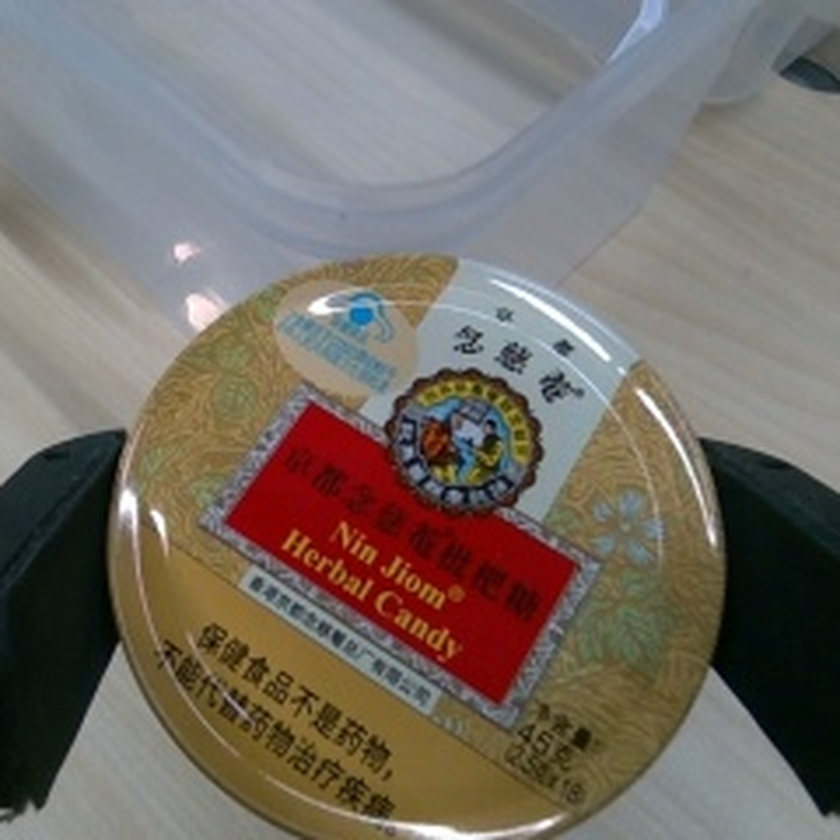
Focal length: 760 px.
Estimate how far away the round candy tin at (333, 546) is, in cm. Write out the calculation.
True size ≈ 6.3 cm
Endpoints: (113, 546), (719, 546)
Size in pixels = 719 − 113 = 606 px
Depth = focal length × true size / size in pixels = 760 × 6.3 / 606 = 7.9 cm
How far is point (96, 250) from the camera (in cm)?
26.0
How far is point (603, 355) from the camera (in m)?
0.082
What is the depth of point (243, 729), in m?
0.075
